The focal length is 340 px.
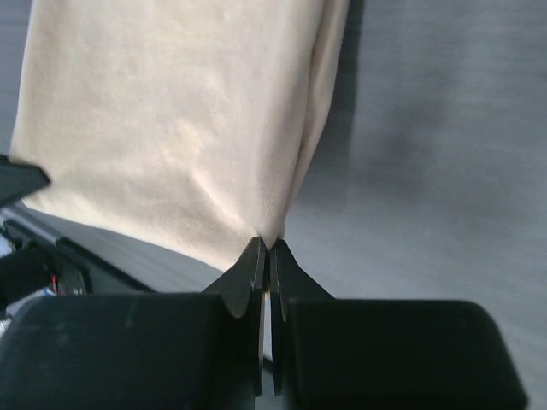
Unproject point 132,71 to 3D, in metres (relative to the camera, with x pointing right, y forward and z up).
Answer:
(-0.085, 0.198, 0.080)

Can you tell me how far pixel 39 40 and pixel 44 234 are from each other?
31.9 centimetres

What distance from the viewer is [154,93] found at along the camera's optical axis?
0.635ft

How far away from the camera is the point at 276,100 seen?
0.472 ft

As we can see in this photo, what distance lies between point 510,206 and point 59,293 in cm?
51.1

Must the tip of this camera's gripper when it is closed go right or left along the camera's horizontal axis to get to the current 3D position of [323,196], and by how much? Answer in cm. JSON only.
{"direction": "right", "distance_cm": 3.1}

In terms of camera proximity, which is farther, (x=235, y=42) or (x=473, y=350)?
(x=235, y=42)

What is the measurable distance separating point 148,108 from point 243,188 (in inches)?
3.29

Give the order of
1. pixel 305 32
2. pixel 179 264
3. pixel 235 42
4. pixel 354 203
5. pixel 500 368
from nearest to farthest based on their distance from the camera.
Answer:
1. pixel 500 368
2. pixel 305 32
3. pixel 235 42
4. pixel 354 203
5. pixel 179 264

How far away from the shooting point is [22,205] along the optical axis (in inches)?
17.98

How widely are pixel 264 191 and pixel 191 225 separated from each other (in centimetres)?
6.0

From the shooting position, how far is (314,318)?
0.03 meters

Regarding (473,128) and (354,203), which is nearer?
(473,128)

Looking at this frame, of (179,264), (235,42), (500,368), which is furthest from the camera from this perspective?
(179,264)

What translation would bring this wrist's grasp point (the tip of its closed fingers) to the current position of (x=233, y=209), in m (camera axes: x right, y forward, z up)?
(-0.018, 0.021, 0.015)

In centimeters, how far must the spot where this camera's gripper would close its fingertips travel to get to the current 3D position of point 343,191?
6.1

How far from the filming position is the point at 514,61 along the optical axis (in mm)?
127

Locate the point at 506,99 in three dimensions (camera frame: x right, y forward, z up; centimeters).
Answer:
(9.3, 13.3, 4.2)

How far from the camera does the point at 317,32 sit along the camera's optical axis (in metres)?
0.14

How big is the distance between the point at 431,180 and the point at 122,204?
0.18 m

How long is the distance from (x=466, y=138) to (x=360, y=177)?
0.05 metres

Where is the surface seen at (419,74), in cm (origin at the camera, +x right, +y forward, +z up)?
(6.4, 14.6, 5.7)

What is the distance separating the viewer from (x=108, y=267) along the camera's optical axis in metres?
0.37

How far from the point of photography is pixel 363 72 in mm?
158

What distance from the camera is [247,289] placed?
3.37 inches

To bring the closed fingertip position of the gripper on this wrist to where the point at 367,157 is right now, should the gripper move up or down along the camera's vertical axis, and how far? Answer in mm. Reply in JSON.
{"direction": "up", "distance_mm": 42}
